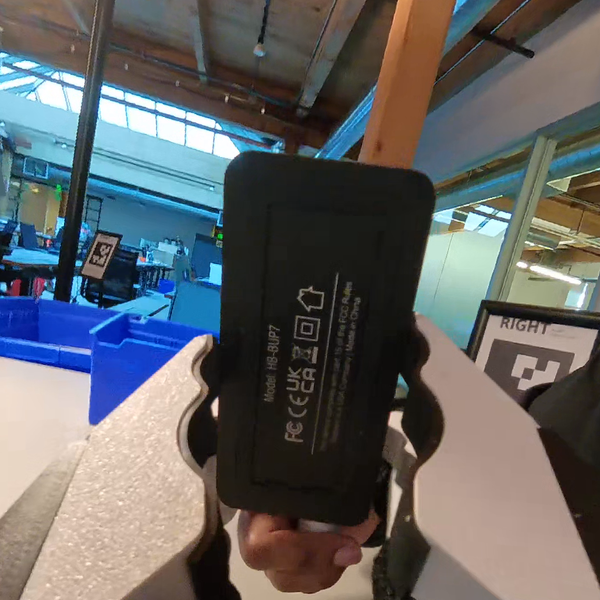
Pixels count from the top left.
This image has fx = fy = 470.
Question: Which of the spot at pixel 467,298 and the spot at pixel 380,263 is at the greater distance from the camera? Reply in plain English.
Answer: That's the spot at pixel 467,298.

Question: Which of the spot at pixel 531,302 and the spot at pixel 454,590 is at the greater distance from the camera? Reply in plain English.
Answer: That's the spot at pixel 531,302.

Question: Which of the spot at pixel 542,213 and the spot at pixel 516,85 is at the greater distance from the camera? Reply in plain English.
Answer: That's the spot at pixel 542,213.

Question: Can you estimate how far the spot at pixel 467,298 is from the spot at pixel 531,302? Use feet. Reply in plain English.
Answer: Looks like 2.3 ft.

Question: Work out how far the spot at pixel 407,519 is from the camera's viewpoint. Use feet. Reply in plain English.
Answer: Approximately 0.2 ft.

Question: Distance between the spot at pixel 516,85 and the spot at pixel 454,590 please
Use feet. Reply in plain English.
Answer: 13.7 ft

